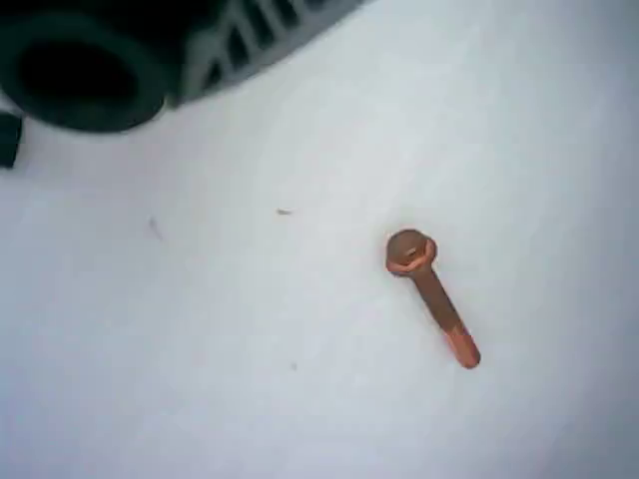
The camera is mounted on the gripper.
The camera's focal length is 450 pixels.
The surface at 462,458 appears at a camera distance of 0.269 m.
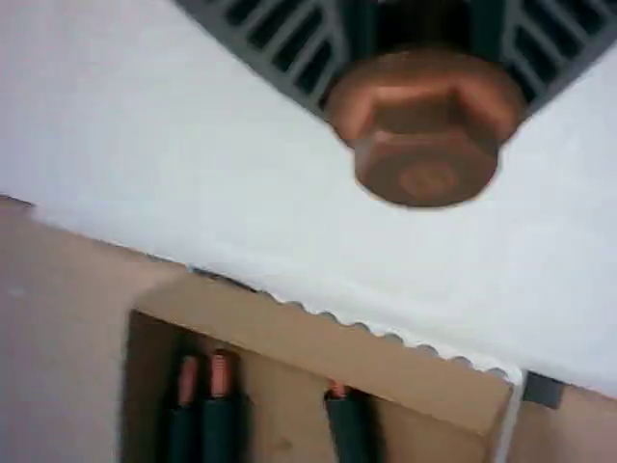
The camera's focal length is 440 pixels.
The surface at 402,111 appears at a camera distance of 0.068 m.
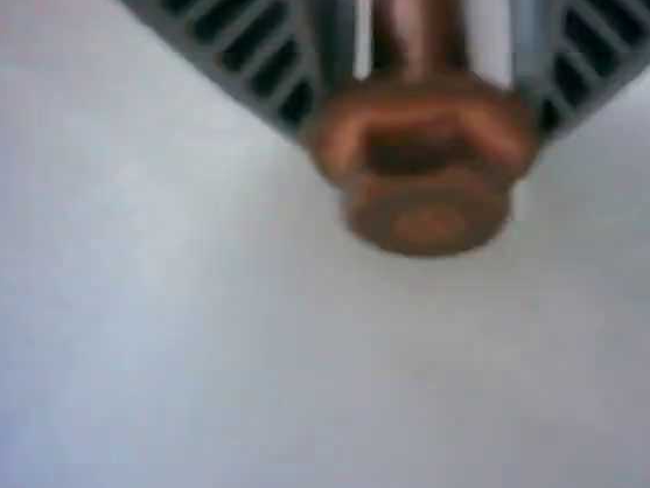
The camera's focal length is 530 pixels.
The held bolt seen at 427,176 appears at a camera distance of 0.069 m.
